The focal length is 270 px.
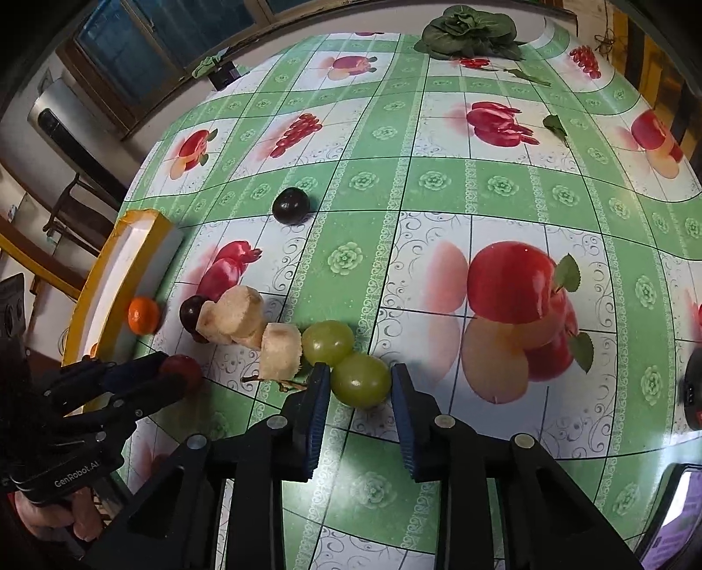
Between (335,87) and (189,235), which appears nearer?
(189,235)

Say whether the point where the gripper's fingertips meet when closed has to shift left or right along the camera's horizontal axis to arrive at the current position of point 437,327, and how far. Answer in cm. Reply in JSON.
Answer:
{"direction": "right", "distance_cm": 3.9}

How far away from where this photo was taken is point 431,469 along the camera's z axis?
6.6cm

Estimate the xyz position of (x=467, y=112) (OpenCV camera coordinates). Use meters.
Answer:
(0.105, -0.182, 0.198)

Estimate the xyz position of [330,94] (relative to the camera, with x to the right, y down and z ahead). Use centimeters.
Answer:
(-3.8, -28.2, 28.7)

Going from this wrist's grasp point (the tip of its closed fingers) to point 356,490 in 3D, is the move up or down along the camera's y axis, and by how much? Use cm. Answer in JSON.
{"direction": "down", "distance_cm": 5.8}

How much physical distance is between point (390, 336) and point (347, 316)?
1.08 inches

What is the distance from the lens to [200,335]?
165 mm

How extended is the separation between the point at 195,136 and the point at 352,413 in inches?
17.26

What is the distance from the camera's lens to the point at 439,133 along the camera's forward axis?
19.2 centimetres

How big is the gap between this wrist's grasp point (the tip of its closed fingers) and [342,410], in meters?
0.02

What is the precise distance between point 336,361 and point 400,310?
0.146 feet

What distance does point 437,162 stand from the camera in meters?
0.18

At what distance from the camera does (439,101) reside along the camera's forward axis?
0.708 feet

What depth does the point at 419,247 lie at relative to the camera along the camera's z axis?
15.5 cm

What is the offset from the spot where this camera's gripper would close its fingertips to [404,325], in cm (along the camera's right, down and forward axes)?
(2.3, -2.4, 1.0)

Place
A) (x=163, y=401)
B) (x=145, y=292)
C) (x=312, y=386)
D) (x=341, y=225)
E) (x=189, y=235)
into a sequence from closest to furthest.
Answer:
(x=312, y=386), (x=163, y=401), (x=341, y=225), (x=145, y=292), (x=189, y=235)

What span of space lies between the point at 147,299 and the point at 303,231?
16.0cm

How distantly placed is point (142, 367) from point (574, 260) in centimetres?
28.7

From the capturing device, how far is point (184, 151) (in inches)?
11.90

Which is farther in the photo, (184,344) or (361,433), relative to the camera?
(184,344)

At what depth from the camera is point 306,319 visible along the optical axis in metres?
0.16

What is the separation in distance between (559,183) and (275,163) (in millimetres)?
255

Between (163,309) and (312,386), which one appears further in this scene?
(163,309)

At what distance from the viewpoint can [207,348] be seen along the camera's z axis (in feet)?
0.56

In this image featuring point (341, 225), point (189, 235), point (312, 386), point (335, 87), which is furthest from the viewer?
point (335, 87)

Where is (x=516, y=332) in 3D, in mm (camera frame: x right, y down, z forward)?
(80, 15, 120)
